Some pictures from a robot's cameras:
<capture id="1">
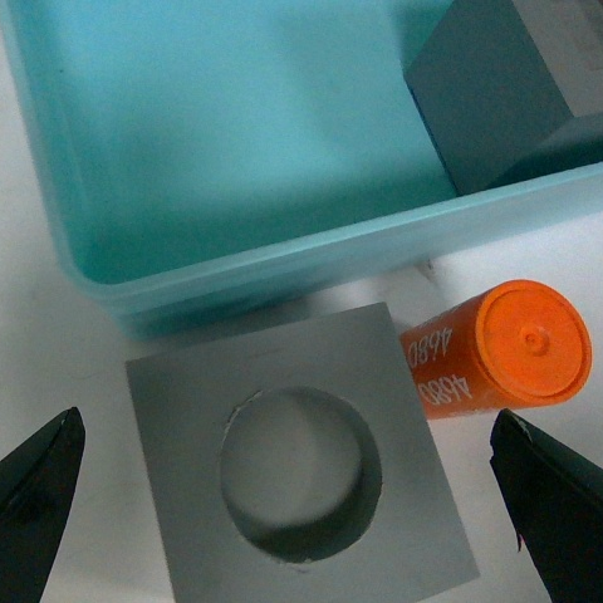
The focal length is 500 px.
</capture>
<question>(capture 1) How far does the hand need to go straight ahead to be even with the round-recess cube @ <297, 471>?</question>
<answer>2.9 cm</answer>
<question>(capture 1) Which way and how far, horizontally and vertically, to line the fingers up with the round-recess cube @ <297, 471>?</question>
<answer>right 1.1 cm, then down 4.8 cm</answer>
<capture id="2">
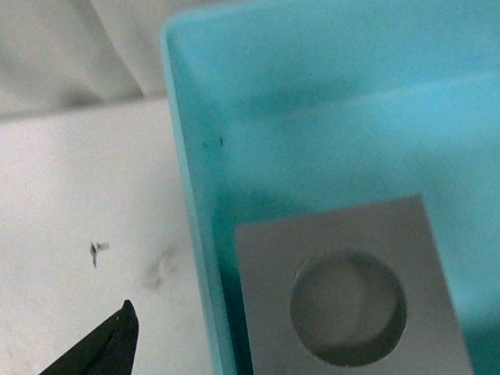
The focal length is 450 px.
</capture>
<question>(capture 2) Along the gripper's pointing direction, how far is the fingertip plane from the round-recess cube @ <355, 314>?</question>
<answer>7.7 cm</answer>
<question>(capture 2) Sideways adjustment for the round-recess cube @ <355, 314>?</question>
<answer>right 3.0 cm</answer>
